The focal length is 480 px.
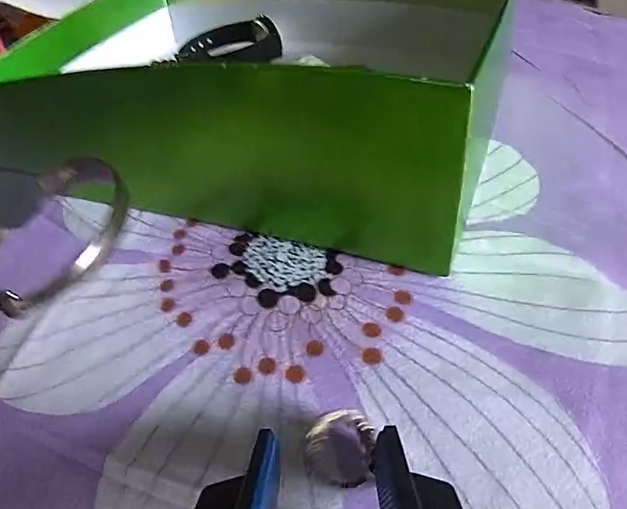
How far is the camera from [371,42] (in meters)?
0.318

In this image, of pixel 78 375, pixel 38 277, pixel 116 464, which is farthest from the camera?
pixel 38 277

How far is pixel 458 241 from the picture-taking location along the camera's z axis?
170 millimetres

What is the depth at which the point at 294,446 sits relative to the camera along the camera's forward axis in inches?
5.08

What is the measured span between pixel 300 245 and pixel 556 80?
228 millimetres

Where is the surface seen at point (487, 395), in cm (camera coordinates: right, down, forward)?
(5.2, 4.1, 13.3)

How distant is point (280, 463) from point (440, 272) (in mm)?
85

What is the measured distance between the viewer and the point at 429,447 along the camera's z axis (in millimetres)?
124

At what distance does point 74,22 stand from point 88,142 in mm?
159

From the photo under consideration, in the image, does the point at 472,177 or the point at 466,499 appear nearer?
the point at 466,499

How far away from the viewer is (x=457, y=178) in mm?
136

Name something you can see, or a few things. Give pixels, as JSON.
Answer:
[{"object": "small sparkly ring", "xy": [339, 462]}, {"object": "dangling bangle", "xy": [103, 250]}]

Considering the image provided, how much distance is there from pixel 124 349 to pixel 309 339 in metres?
0.067

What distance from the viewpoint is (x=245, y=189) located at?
0.176 meters

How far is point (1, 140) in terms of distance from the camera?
8.68 inches

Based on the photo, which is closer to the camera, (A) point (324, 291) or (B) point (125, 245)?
(A) point (324, 291)

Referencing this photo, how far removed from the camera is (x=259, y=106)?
0.479 feet

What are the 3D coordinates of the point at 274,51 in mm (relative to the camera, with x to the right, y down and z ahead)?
(-27, -139, 308)
